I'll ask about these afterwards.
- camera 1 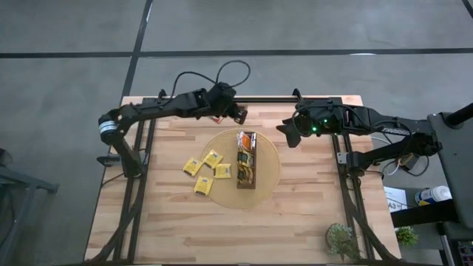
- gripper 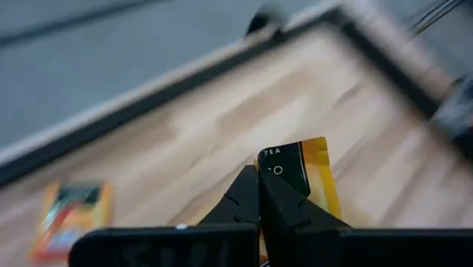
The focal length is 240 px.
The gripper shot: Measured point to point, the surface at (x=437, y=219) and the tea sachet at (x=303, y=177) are 0.398 m apart.
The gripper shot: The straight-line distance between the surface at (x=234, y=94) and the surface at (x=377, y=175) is 0.258 m.
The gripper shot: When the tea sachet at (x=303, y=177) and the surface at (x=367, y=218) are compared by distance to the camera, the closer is the tea sachet at (x=303, y=177).
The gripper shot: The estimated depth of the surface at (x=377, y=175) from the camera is 0.374 m.
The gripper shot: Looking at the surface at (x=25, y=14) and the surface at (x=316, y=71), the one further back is the surface at (x=25, y=14).
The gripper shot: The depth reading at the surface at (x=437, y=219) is 0.368 m.
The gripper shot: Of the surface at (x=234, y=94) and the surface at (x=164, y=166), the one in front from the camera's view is the surface at (x=164, y=166).
